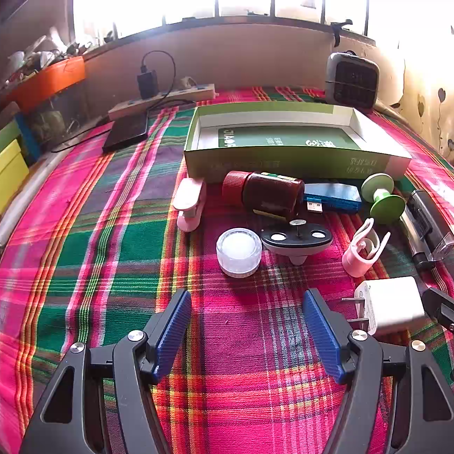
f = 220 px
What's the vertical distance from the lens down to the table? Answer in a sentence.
It's 11.8 centimetres up.
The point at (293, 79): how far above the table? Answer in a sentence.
It's 2.5 centimetres up.
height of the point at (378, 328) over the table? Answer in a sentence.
Its height is 1.7 centimetres.
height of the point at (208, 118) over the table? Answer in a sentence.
Its height is 1.5 centimetres.
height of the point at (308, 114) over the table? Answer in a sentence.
Its height is 1.9 centimetres.
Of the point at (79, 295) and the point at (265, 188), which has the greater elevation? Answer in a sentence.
The point at (265, 188) is higher.
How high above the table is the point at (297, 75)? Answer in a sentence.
Its height is 4.0 centimetres.
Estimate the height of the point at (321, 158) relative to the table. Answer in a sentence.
Its height is 2.5 centimetres.
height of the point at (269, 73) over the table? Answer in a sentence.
Its height is 4.1 centimetres.
